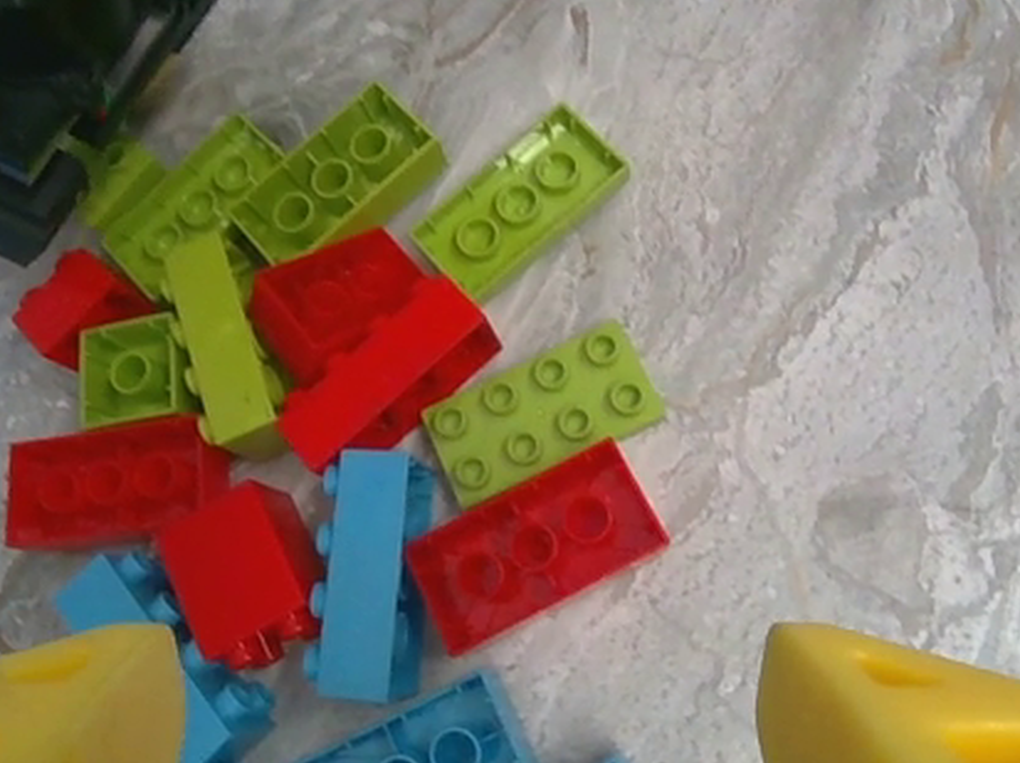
> right or left: where does the light blue brick at pixel (369, 603) have to go to get to the red lego at pixel (571, 524)?
right
> Is the gripper opening of 2 inches too narrow to fit around the red lego at pixel (571, 524)? Answer yes or no.
no
